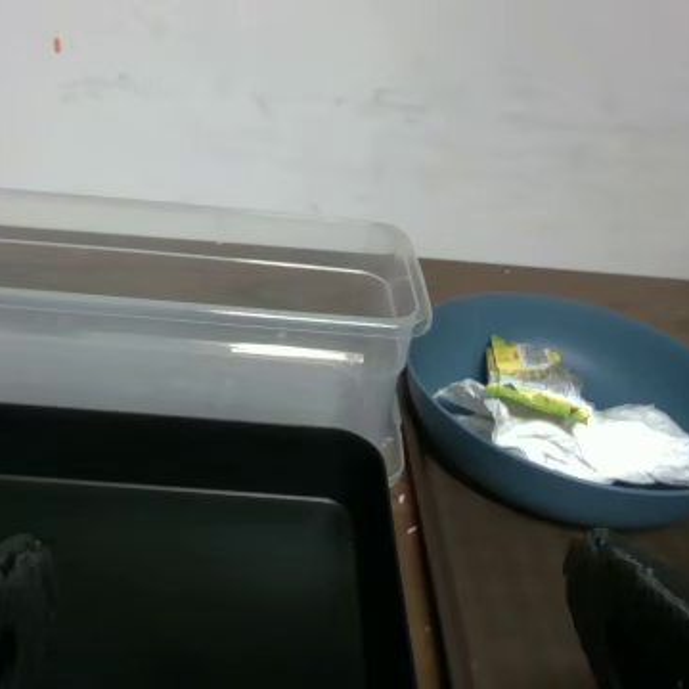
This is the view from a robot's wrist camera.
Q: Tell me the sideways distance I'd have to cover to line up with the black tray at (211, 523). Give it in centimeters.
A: Left: 4.7 centimeters
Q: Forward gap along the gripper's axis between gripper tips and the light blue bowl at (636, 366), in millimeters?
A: 302 millimeters
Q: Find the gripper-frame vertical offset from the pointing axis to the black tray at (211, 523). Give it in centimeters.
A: Down: 14.2 centimeters
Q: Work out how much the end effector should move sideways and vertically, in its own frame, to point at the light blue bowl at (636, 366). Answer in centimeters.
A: Right: 22.4 centimeters, down: 12.6 centimeters
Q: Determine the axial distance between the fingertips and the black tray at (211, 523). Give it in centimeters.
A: 16.6 centimeters
